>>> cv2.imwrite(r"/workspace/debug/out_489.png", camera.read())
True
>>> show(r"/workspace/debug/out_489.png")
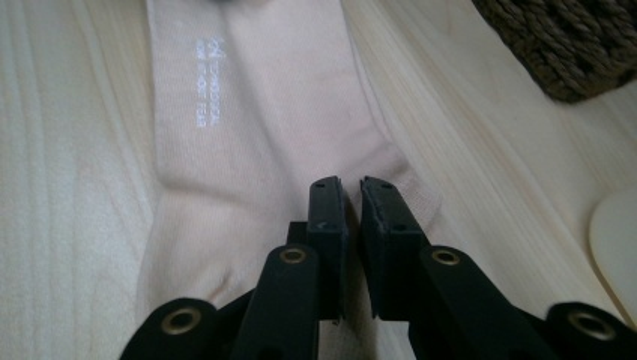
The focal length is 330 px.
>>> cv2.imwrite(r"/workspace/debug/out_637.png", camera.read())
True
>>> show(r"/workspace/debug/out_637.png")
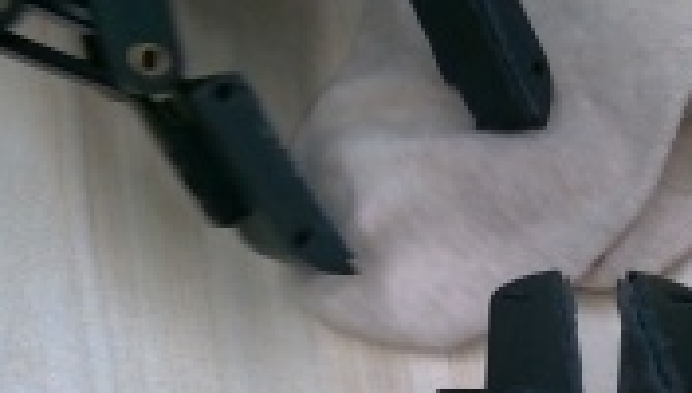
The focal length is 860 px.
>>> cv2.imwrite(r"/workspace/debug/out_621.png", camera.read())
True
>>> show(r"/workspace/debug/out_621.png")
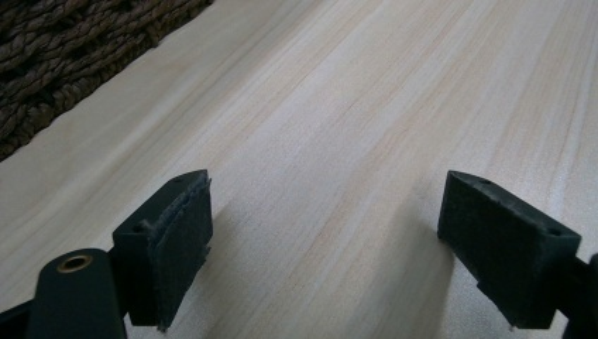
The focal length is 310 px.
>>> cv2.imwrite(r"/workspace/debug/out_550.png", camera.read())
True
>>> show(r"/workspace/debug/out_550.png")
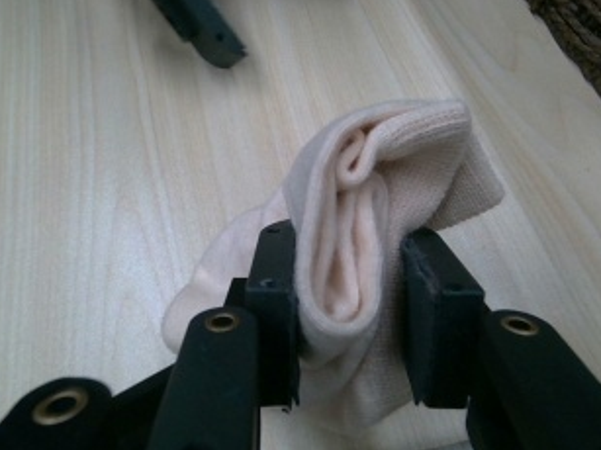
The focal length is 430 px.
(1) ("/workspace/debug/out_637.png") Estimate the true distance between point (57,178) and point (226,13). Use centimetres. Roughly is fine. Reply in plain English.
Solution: 6 centimeters or so.
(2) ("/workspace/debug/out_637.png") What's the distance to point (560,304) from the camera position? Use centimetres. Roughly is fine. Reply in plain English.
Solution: Looks like 9 centimeters.
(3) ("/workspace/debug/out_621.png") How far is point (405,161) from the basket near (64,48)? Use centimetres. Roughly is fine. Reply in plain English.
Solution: It's about 14 centimeters.
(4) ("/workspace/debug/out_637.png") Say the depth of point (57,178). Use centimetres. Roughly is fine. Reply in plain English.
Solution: Estimated at 19 centimeters.
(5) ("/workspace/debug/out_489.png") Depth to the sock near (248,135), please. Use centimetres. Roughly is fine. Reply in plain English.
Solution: 10 centimeters, roughly.
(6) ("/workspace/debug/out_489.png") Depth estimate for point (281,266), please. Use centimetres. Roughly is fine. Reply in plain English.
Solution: Roughly 6 centimeters.
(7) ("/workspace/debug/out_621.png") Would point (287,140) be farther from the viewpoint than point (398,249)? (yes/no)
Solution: Yes.
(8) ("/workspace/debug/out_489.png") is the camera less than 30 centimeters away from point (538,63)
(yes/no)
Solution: Yes.
